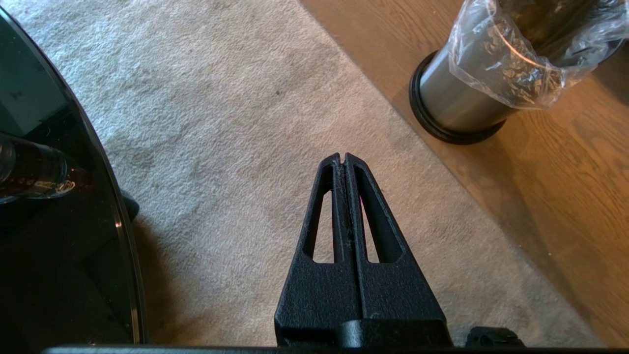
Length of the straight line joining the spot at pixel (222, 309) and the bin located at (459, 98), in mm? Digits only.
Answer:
627
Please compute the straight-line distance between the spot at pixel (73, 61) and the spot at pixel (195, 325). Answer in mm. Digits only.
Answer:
670
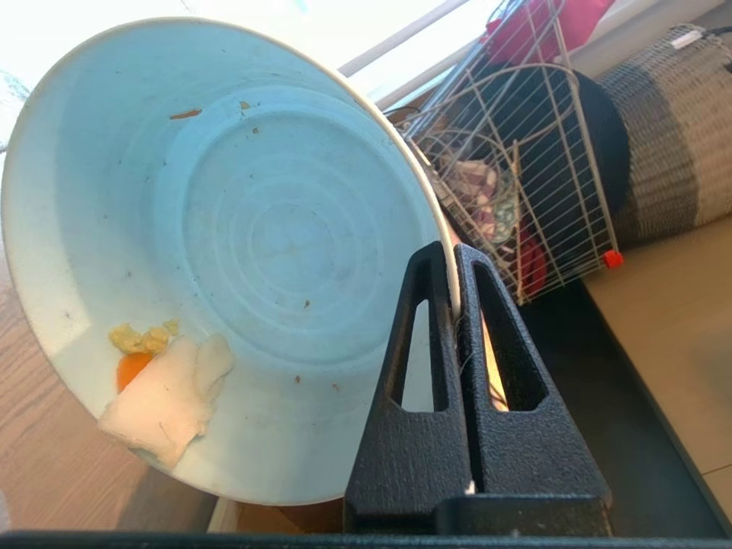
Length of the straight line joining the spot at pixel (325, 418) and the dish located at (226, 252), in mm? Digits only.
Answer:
69
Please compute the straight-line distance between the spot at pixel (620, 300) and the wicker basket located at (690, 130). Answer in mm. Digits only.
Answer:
368
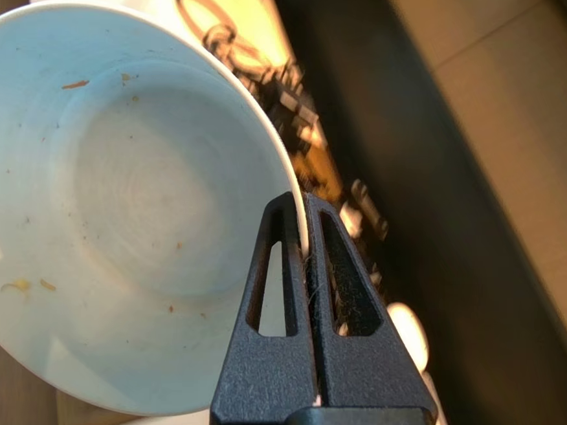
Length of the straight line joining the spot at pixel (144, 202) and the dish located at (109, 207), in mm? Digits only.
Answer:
16
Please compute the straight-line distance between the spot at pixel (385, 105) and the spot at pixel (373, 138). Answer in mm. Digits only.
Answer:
65
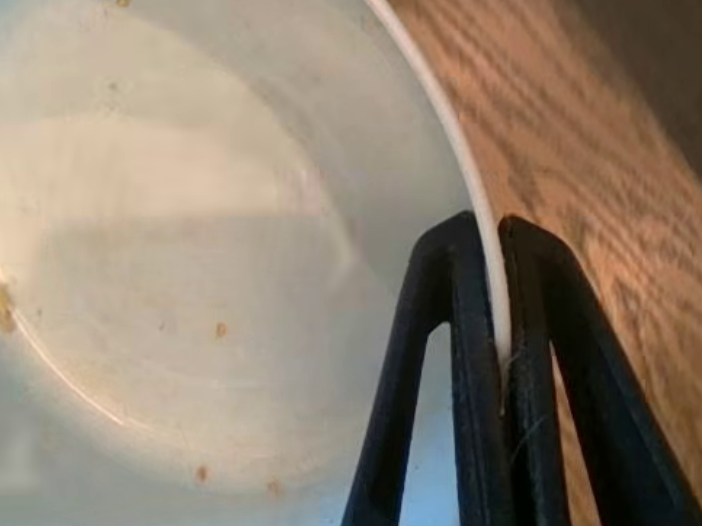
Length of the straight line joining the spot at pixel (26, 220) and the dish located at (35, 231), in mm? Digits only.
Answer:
3
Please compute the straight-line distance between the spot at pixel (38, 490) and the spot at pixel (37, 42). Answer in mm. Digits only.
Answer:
84
